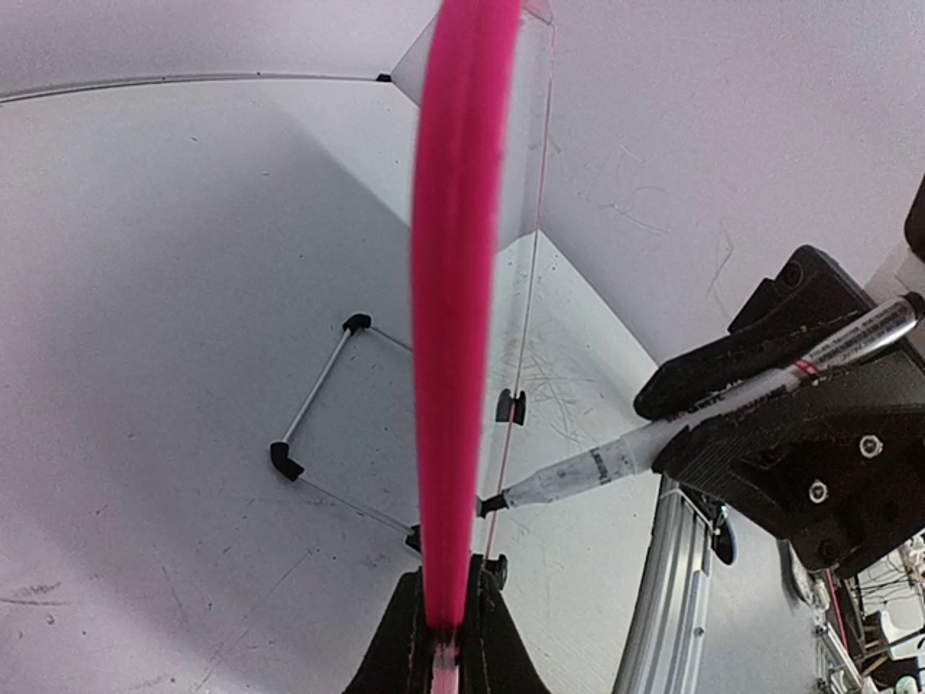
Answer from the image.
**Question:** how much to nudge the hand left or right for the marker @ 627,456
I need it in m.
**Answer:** right by 0.04

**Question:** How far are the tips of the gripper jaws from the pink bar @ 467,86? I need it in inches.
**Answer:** 4

